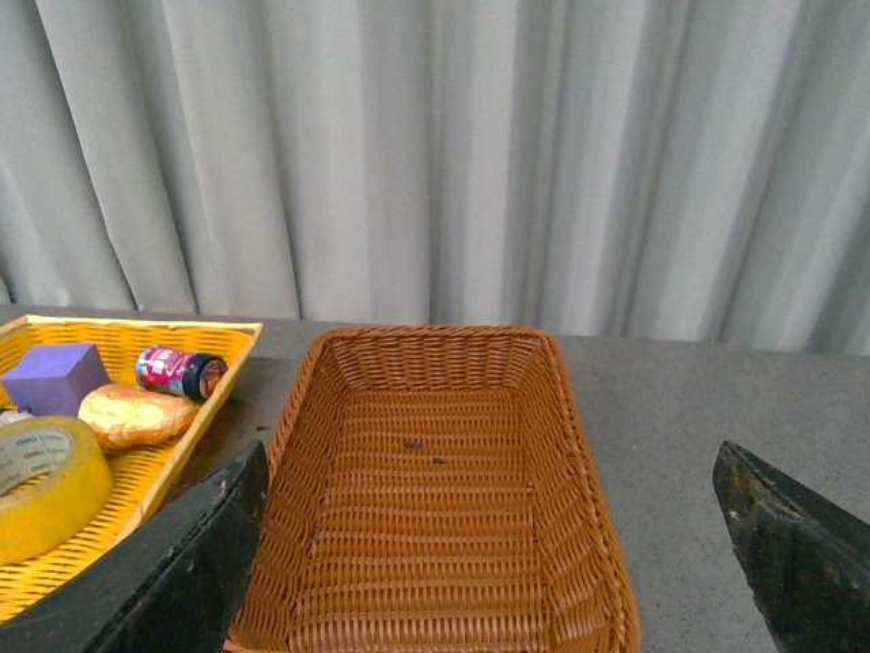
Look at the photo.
From the wrist camera view, how far is the tape near <41, 482> from the fingertips?
Options: 16.8 inches | 10.7 inches
Answer: 16.8 inches
